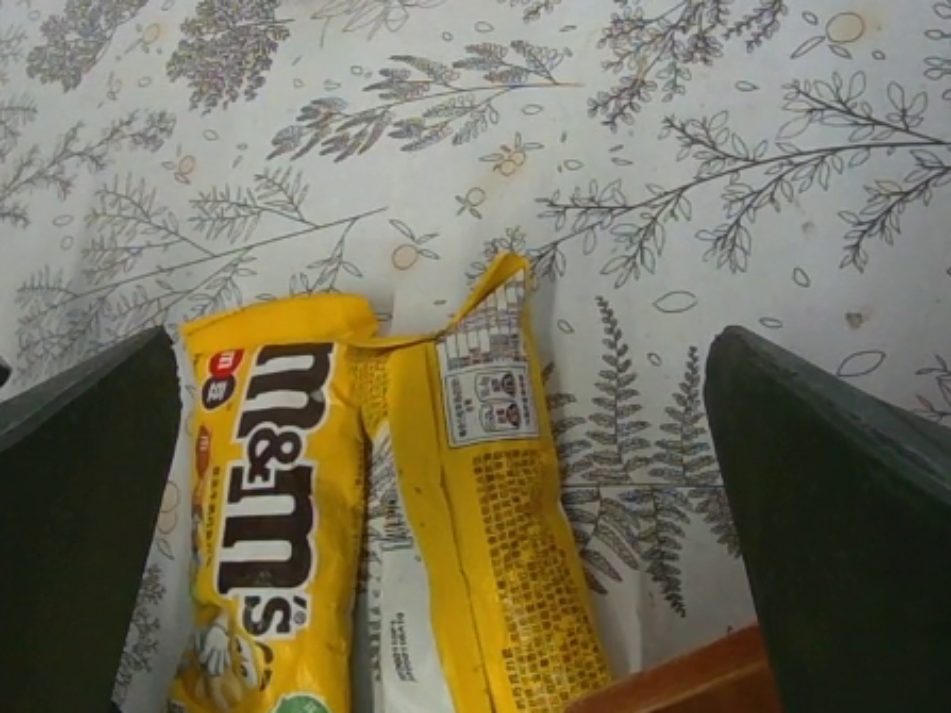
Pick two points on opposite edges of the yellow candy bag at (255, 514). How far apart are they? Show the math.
True size ≈ 4.6 cm
Endpoints: (192, 511), (360, 521)
Size in the image = √((360 - 192)² + (521 - 511)²) = 168 px
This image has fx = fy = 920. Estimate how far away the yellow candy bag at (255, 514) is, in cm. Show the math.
Depth = focal length × true size / size in the image = 920 × 4.6 / 168 = 25.2 cm
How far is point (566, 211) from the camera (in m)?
0.253
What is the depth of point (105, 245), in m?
0.343
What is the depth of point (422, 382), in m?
0.220
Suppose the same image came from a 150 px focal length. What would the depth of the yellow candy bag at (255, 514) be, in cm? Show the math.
Depth = focal length × true size / size in the image = 150 × 4.6 / 168 = 4.1 cm
